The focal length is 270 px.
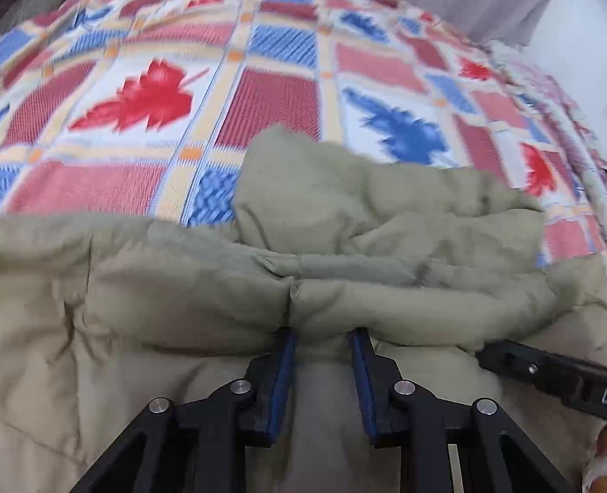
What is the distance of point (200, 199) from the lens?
17.7 cm

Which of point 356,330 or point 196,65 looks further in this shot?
point 196,65

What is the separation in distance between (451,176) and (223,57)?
0.951 feet

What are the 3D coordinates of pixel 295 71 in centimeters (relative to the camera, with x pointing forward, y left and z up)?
(29.2, 1.3, 22.1)

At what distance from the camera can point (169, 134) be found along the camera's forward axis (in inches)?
8.10

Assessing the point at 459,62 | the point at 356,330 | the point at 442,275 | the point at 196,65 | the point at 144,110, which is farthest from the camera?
the point at 459,62

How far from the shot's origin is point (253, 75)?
270 millimetres

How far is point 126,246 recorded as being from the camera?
0.111m

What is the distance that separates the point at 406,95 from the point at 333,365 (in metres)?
0.359

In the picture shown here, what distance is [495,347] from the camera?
4.57 inches

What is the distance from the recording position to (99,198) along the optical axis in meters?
0.156

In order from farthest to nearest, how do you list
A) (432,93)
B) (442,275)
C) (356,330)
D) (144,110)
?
(432,93) → (144,110) → (442,275) → (356,330)

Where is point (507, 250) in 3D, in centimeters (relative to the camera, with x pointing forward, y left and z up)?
(15.4, -14.3, 0.0)

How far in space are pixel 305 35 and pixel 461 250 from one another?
36.8cm

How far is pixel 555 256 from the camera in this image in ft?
0.822

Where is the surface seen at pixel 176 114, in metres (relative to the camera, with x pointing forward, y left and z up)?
(0.220, 0.123, 0.128)

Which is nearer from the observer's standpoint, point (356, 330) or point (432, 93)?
point (356, 330)

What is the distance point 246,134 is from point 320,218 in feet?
0.422

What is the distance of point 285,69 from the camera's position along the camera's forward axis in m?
0.288

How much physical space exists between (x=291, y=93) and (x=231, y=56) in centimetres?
10.2

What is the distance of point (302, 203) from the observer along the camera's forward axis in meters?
0.151

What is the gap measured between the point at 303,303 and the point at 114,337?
0.097 metres
